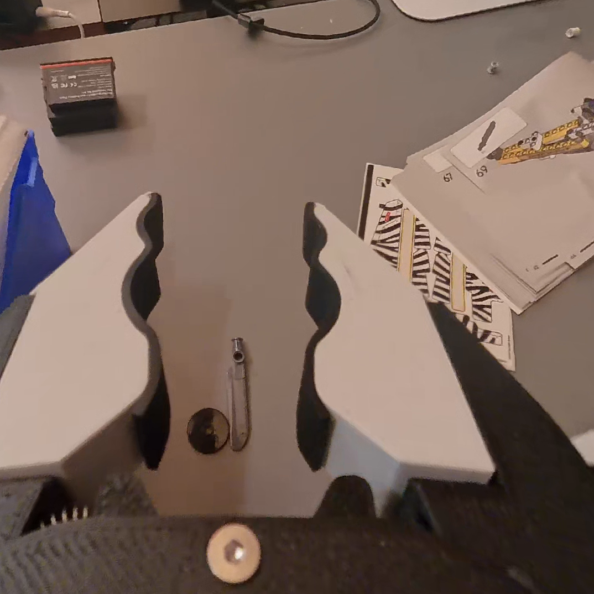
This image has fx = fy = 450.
the open instruction booklet at pixel <561, 173> distance from lens (millimeters) ... 348
which farther the point at <334, 443> vs the grey table at pixel <228, 133> ... grey table at pixel <228, 133>
closer to camera (the black round disc at pixel <208, 430> vs the zebra-striped sticker sheet at pixel <434, 270>) ... black round disc
depth of the battery at pixel <81, 92> (millimeters) ... 307
the open instruction booklet at pixel <561, 173> / the battery at pixel <81, 92> distance (millimeters) ... 365
distance camera to the point at <124, 97> (millimeters) ... 353
the point at <222, 392> vs the point at <133, 159> nearer ... point at <222, 392>
point-to-point distance the point at <135, 260>–the zebra-striped sticker sheet at pixel <434, 270> (millimeters) ... 258
